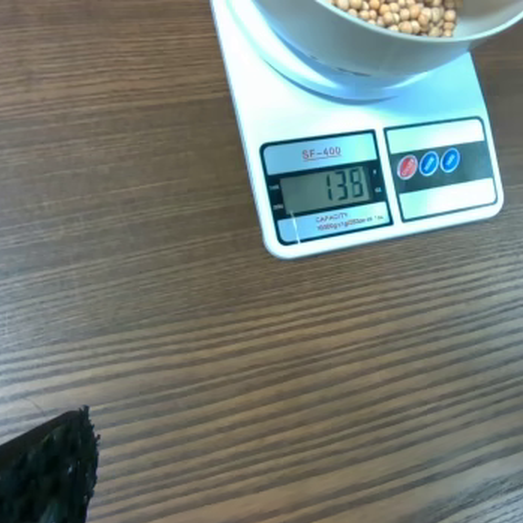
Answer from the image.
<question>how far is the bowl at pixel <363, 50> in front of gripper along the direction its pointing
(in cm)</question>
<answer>16.0 cm</answer>
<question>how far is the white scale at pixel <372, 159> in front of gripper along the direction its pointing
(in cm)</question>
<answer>20.4 cm</answer>
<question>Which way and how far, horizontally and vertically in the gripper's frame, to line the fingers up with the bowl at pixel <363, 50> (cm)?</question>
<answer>1.3 cm right, 6.6 cm up</answer>
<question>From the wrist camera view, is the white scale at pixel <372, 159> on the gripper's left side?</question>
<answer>no</answer>
